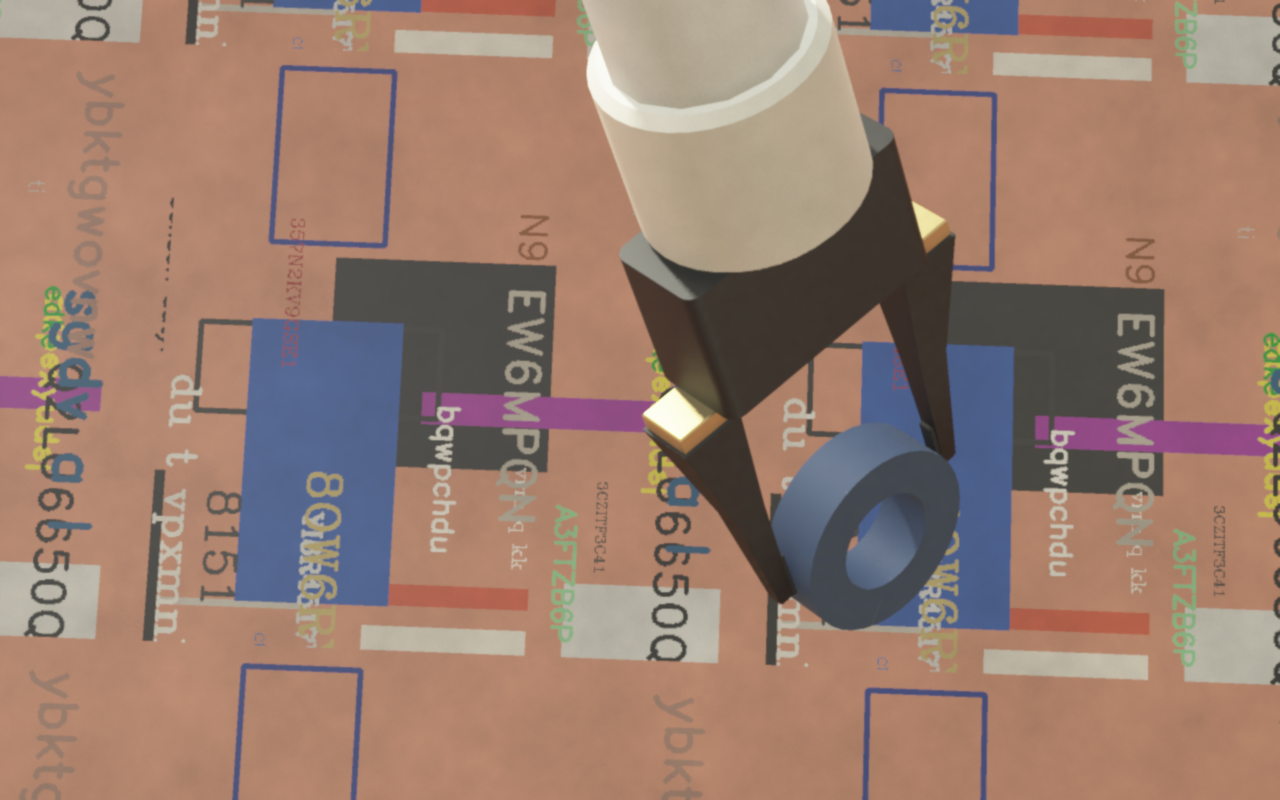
The spot at (1027, 7) or the spot at (733, 521): which one is nearer the camera? -> spot at (733, 521)
The spot at (871, 620) or the spot at (1054, 32): which one is nearer the camera? -> spot at (871, 620)
The spot at (770, 770) or the spot at (608, 81): which one is nearer the camera? -> spot at (608, 81)
In this picture, how far from the camera is the spot at (935, 582) in centimeters? -> 175
Distance between the spot at (733, 521) and the spot at (1027, 7) please
(Unit: centimeters) -> 105
How far from the spot at (1054, 32) is the spot at (871, 620) in centimeters? -> 99
